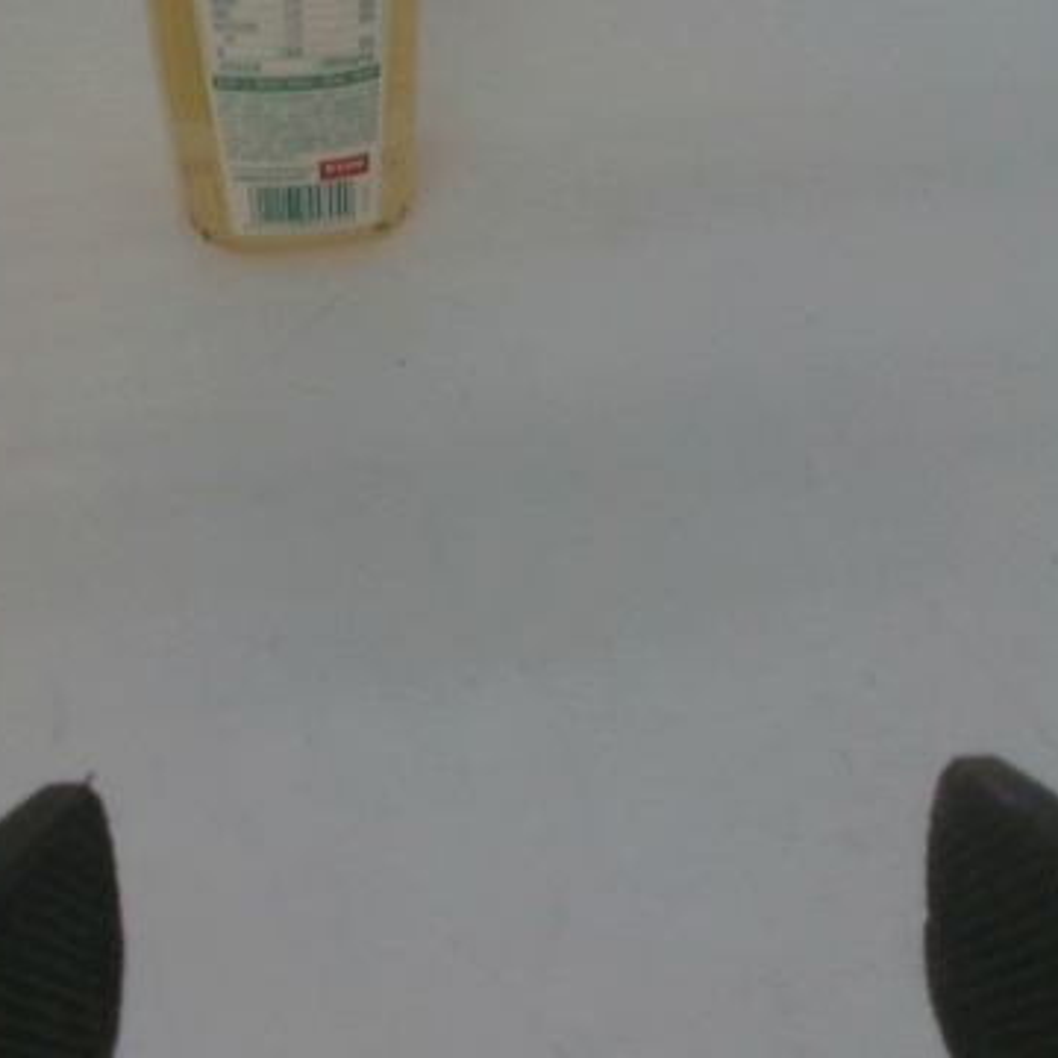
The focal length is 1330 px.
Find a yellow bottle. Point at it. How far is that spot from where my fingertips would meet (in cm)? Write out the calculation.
Where the fingertips would meet: at (532, 857), depth ≈ 11.9 cm
Yellow bottle: at (286, 121), depth ≈ 29.6 cm
Ahead = object depth - fingertip depth = 29.6 - 11.9 = 17.7 cm
Right of the fingertips ≈ -4.9 cm
Down from the fingertips ≈ -12.1 cm
Straight-line distance = sqrt(ahead^2 + right^2 + down^2) = sqrt(17.7^2 + (-4.9)^2 + (-12.1)^2) = 22.0 cm
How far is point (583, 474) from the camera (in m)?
0.313
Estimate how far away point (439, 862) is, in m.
0.261
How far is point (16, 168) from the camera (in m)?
0.356
